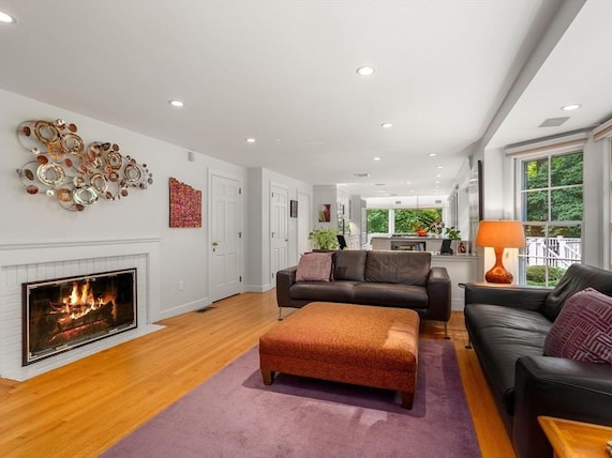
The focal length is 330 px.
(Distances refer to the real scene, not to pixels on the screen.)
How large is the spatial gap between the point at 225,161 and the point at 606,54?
15.0 feet

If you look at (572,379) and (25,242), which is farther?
(25,242)

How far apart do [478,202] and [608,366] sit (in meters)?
3.10

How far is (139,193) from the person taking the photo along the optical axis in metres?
3.82

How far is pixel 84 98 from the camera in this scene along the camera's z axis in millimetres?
2801

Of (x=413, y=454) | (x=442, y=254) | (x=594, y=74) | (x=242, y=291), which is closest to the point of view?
(x=413, y=454)

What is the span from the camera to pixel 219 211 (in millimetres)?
5188

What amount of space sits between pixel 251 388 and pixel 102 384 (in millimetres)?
1120

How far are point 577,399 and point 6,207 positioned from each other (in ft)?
12.4

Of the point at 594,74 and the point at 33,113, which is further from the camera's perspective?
the point at 33,113

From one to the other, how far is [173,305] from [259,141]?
239 centimetres

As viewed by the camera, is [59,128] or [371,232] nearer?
[59,128]

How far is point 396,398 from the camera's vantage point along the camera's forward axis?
2197 mm

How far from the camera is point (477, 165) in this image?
4134 mm

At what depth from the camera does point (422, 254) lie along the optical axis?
4.16 metres

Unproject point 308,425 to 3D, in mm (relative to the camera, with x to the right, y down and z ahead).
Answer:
(14, 1137, 1908)

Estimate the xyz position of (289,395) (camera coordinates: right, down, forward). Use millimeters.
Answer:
(-108, 1136, 2252)

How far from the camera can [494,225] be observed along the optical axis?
132 inches

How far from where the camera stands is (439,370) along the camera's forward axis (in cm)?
261

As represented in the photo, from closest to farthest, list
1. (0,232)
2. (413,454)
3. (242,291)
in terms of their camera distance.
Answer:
(413,454), (0,232), (242,291)

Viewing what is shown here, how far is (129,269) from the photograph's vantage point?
3649 millimetres

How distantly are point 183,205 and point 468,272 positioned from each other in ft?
12.9

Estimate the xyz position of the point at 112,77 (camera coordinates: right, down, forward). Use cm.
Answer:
(-139, -109, 240)
